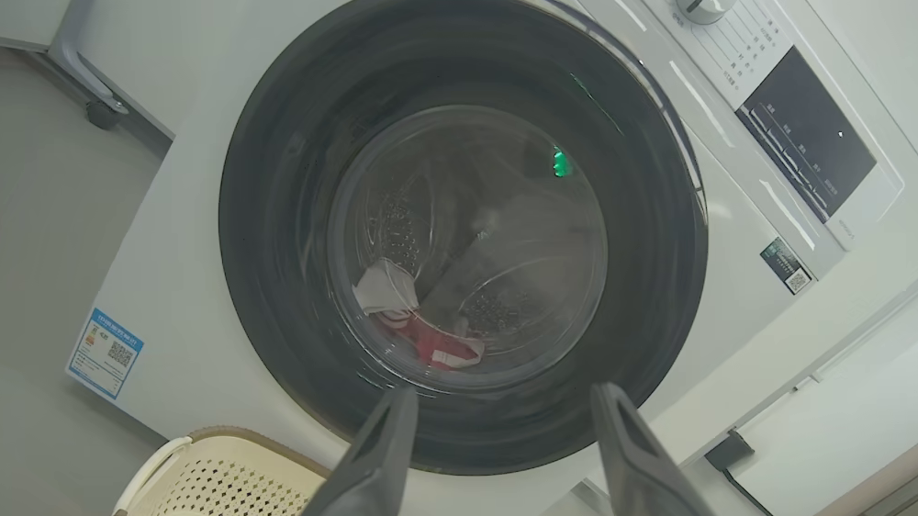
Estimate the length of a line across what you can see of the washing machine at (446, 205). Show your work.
Physical span: about 55.2 cm
Edges: (217, 66), (715, 368)
Span in the image = sqrt((715 - 217)^2 + (368 - 66)^2) = 582 px
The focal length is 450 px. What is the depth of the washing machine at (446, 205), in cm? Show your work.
Distance from the camera = focal length * physical span / span in the image = 450 * 55.2 / 582 = 42.7 cm
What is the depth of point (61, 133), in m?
0.847
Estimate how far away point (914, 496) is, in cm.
299.1
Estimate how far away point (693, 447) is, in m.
1.144
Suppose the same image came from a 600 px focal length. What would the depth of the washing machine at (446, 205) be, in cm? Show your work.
Distance from the camera = focal length * physical span / span in the image = 600 * 55.2 / 582 = 56.9 cm
